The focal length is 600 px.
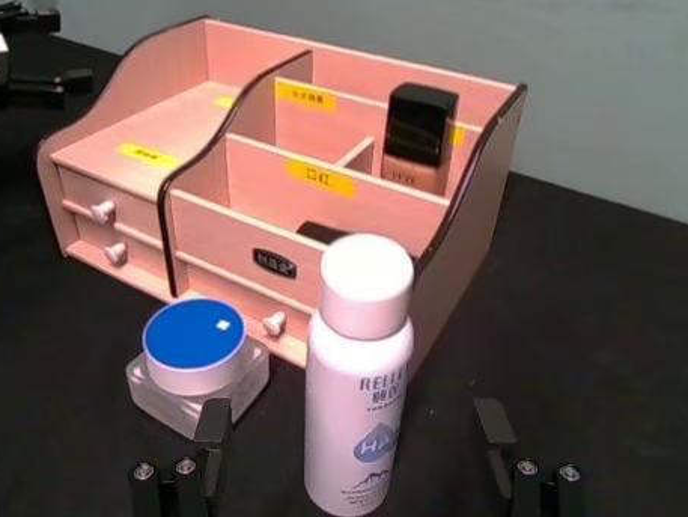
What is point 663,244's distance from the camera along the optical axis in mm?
491

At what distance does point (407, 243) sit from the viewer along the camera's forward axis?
0.360m

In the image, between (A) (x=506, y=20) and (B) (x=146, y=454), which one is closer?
(B) (x=146, y=454)

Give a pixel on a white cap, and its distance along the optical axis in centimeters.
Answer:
(366, 287), 21.8 centimeters

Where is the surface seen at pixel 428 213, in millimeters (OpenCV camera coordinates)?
(48, -26, 341)

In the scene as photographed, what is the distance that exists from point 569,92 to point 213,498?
0.503 meters

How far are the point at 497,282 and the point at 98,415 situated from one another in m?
0.284

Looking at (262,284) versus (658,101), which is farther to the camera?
(658,101)

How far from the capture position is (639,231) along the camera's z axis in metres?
0.506

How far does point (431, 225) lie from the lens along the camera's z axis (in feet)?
1.130

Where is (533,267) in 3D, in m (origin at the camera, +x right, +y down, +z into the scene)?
(0.145, 0.007, 0.460)

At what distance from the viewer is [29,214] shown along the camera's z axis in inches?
19.05

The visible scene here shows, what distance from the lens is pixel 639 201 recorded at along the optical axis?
0.552 meters

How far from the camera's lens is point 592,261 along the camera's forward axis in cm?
46.9

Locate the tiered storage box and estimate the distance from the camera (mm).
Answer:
(241, 172), 398 mm

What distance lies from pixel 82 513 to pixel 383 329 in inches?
7.26

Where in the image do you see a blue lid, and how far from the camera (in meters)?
(194, 357), 0.300 meters

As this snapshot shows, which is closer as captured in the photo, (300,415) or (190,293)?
(300,415)

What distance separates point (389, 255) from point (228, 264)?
0.534 feet

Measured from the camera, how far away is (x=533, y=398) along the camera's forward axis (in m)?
0.359
